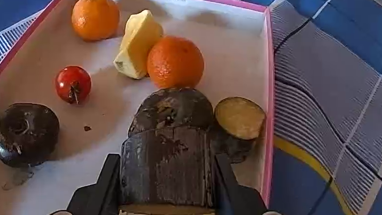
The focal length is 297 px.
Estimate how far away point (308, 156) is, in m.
0.168
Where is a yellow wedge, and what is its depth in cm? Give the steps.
Location: (137, 45)
Opposite edges: (126, 75), (150, 12)
Apparent span = sqrt((150 - 126)^2 + (75 - 12)^2) = 67 px
Actual span ≈ 5.0 cm
Depth = focal length * actual span / apparent span = 297 * 5.0 / 67 = 22.2 cm
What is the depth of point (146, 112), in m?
0.174
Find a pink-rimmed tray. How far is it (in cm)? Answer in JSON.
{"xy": [269, 94], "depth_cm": 18.1}
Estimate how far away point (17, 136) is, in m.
0.160
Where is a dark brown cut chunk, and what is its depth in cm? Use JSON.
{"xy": [168, 168], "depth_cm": 9.5}
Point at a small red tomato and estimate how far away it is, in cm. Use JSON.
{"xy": [72, 85], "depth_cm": 19.0}
